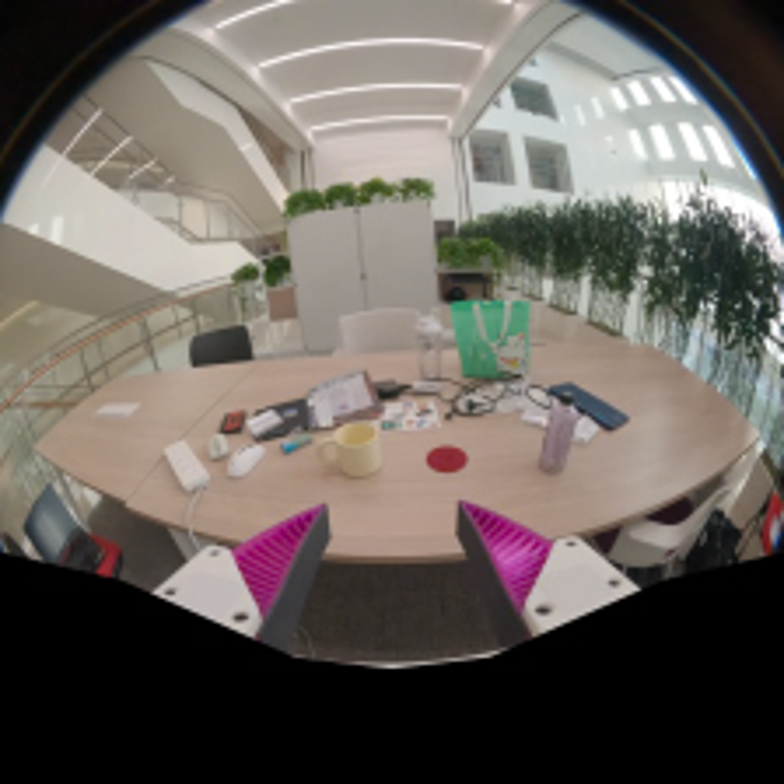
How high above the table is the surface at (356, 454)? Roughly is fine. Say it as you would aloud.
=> fifty-nine millimetres
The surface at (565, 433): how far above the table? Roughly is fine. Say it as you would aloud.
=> ninety-eight millimetres
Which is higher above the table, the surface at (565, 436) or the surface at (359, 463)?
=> the surface at (565, 436)
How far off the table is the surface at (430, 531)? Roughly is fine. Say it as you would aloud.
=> zero millimetres
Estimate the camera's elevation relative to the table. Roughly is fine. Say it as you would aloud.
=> four hundred twenty-nine millimetres
